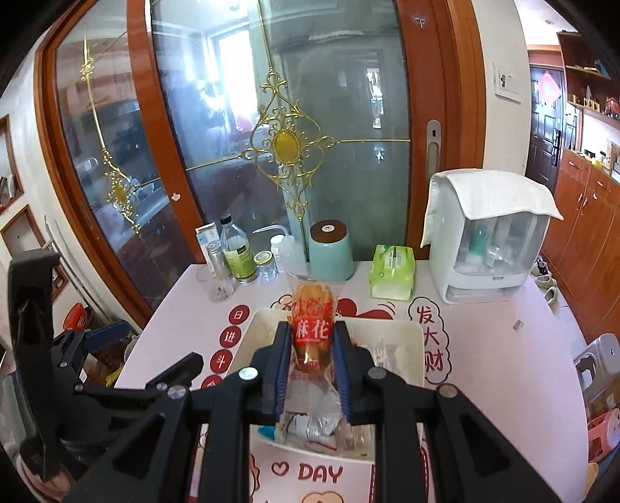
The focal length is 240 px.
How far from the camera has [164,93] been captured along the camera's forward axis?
1.351ft

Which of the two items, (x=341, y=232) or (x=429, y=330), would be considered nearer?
(x=429, y=330)

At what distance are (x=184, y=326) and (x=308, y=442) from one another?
1.427ft

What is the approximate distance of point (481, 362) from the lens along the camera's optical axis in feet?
1.184

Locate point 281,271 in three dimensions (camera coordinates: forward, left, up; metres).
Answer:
(0.652, 0.080, -0.013)

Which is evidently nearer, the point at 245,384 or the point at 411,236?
the point at 245,384

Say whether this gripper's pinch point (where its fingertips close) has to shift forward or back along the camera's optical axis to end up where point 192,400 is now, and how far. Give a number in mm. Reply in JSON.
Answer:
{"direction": "back", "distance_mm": 64}

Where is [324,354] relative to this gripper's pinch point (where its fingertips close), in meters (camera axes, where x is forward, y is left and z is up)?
(-0.022, -0.005, -0.005)

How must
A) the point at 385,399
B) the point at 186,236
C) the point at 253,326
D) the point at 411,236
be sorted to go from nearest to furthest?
the point at 385,399 < the point at 253,326 < the point at 411,236 < the point at 186,236

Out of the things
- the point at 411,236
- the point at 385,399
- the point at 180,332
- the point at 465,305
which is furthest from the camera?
the point at 411,236

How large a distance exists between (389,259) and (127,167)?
907mm

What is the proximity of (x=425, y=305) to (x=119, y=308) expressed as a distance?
1.616 m

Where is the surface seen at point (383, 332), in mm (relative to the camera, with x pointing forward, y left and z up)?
(409, -134, -122)

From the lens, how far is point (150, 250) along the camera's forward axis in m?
0.863

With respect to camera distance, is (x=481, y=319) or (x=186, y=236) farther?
(x=186, y=236)

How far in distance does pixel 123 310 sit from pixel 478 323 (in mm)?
1715

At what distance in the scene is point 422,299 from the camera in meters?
0.518

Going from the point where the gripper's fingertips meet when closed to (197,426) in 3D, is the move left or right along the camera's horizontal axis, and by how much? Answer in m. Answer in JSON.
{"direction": "left", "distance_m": 0.040}

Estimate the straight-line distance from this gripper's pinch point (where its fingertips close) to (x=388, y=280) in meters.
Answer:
0.412

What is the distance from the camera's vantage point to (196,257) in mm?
750

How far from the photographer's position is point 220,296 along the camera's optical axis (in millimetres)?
617

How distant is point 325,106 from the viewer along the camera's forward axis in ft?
1.443

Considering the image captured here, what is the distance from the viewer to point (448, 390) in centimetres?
6.2

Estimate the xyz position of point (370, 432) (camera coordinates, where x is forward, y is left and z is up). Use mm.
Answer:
(285, -90, -250)

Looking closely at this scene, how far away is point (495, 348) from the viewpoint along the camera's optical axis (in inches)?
14.63

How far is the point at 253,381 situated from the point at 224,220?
53.7 centimetres
